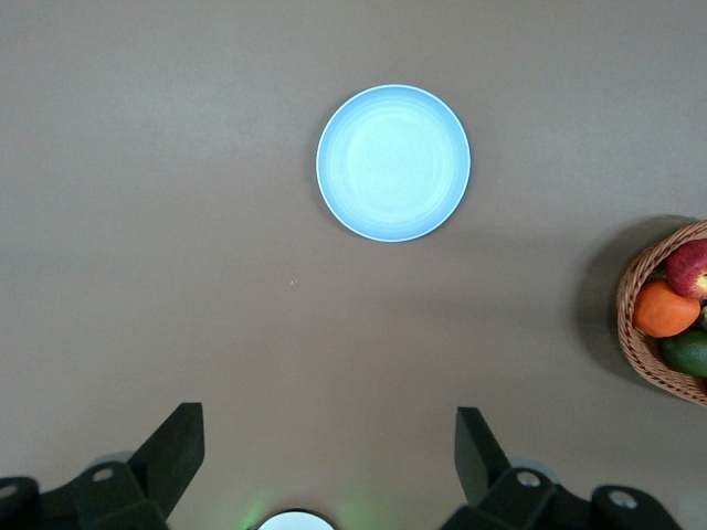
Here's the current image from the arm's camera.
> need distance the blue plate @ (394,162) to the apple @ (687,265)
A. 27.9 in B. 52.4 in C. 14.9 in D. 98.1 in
C
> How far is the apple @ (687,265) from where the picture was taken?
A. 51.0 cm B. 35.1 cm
A
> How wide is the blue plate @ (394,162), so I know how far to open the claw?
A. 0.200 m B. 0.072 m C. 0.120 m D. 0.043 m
A
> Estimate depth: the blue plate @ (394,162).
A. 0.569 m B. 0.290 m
A
